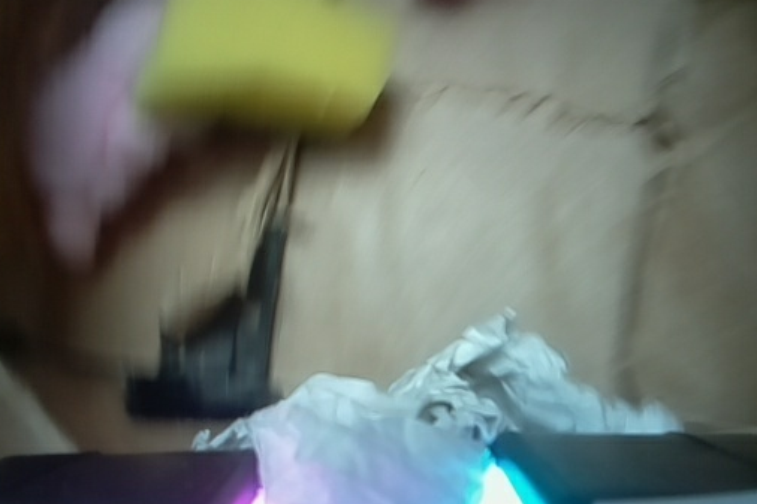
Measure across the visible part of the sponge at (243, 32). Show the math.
Real span ≈ 5.3 cm
Edges: (163, 19), (390, 57)
Span in pixels = √((390 - 163)² + (57 - 19)²) = 230 px
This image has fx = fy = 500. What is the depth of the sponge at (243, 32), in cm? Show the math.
Distance from the camera = focal length × real span / span in pixels = 500 × 5.3 / 230 = 11.5 cm
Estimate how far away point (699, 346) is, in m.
0.129
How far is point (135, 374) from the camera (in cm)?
14.7
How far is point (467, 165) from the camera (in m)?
0.141
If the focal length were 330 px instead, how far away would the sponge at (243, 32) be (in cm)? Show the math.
Distance from the camera = focal length × real span / span in pixels = 330 × 5.3 / 230 = 7.6 cm
